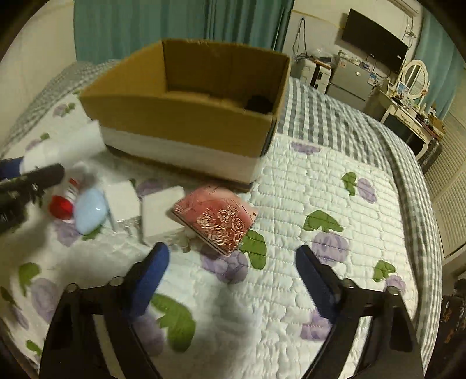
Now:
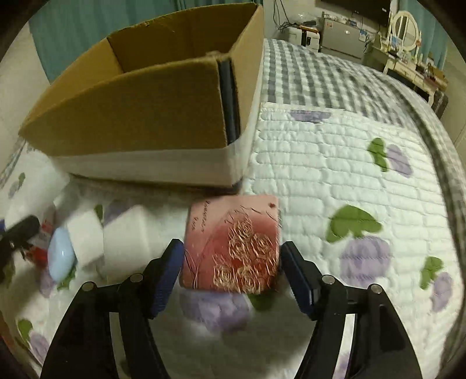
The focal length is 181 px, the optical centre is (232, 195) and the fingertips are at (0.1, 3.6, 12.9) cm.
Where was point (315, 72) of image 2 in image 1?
[317, 115]
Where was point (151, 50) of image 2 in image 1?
[195, 65]
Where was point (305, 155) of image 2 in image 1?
[296, 174]
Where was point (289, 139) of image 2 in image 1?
[287, 162]
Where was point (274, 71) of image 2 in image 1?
[285, 108]
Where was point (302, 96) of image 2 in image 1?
[302, 132]
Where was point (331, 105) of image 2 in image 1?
[322, 143]
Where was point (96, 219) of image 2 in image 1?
[133, 189]
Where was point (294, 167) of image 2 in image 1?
[288, 181]
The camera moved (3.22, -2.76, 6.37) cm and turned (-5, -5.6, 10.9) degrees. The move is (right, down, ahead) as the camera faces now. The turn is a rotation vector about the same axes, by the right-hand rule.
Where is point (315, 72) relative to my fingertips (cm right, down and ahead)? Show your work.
In image 1: (317, 115)
Lens distortion: too large to triangulate
Depth by eye: about 20.6 cm
Right of the camera: about 12.7 cm
Down from the camera: about -18.8 cm
From the fingertips = (right, down, depth) - fingertips = (12.7, -18.8, 20.6) - (0.1, 3.6, 12.9) = (12.6, -22.4, 7.7) cm
Is that point where the fingertips would close? no
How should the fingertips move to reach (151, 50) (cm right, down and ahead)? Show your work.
In image 1: (195, 65)
Lens distortion: too large to triangulate
Depth by eye: about 16.9 cm
Right of the camera: about -11.3 cm
Down from the camera: about -20.0 cm
From the fingertips = (right, down, depth) - fingertips = (-11.3, -20.0, 16.9) - (0.1, 3.6, 12.9) = (-11.4, -23.6, 4.0) cm
Is that point where the fingertips would close? no
